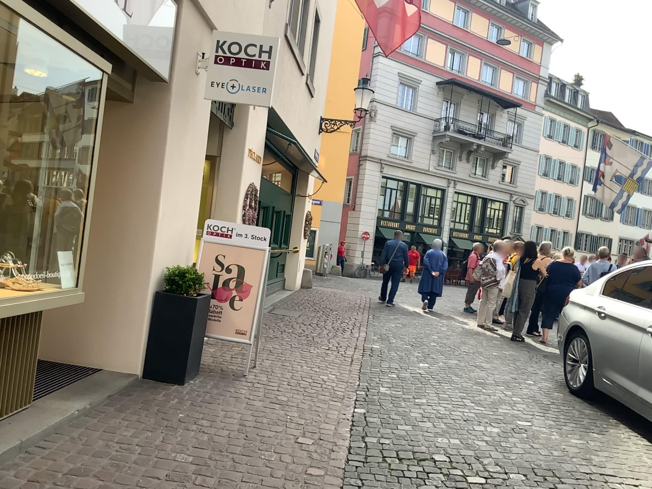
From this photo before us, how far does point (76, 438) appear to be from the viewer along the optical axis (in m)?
3.10

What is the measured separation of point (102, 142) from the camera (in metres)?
4.29

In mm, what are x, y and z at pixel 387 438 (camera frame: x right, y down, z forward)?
(465, 1355, 3807)

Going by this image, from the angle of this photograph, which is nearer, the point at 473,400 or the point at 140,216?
the point at 140,216

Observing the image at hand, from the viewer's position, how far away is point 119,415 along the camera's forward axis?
3.52 m

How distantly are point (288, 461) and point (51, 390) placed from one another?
69.1 inches

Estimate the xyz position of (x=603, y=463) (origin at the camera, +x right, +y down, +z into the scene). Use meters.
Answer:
(1.86, 1.44, 3.56)

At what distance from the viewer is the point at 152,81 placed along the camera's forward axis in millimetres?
4320

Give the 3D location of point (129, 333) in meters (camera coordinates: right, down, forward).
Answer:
(-1.51, 0.71, 4.31)

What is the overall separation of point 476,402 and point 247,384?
6.57 feet

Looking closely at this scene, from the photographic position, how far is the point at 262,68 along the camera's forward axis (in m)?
4.72

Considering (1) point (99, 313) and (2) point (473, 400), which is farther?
(2) point (473, 400)

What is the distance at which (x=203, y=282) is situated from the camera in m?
4.64

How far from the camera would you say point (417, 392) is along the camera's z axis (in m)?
4.99

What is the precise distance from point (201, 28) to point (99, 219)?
183 cm

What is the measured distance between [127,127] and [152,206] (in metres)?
0.67

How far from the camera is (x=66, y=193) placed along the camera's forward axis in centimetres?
432

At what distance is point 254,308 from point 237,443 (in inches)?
68.0

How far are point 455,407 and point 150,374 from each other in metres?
2.53

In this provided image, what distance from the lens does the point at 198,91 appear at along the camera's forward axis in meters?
4.72
